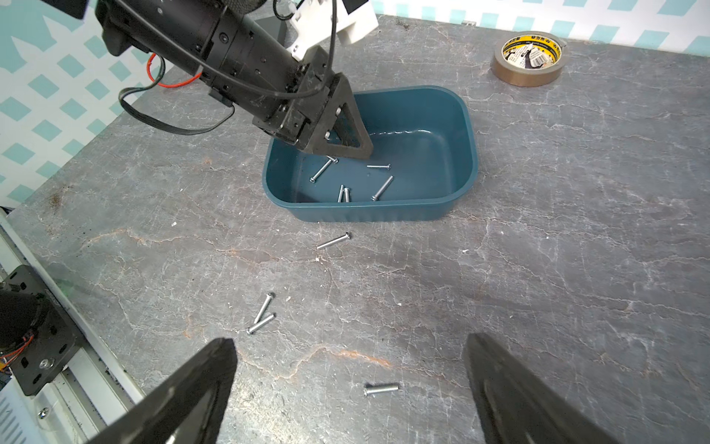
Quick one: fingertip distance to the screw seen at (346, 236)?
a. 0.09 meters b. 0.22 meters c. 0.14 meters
b
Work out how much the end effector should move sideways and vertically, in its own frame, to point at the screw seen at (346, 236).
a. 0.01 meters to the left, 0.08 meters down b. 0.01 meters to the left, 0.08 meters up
a
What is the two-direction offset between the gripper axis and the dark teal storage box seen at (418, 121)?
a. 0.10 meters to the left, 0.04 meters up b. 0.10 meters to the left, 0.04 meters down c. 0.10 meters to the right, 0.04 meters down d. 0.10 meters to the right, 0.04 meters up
d
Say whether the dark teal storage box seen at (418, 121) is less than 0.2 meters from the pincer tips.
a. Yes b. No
b
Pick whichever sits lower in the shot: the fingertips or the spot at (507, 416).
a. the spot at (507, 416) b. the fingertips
a
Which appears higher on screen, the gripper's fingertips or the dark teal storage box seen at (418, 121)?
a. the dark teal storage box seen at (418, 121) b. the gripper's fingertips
a
